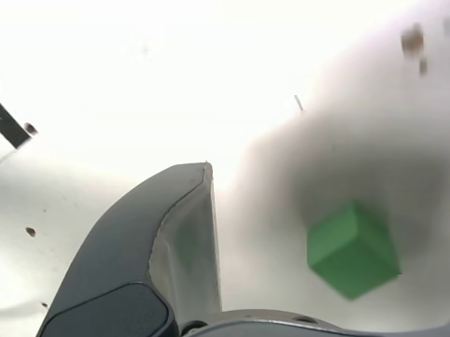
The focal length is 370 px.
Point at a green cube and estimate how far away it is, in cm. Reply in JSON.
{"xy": [351, 248], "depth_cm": 21.4}
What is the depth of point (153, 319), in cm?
6.7
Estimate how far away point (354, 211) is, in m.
0.232
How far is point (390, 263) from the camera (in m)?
0.215
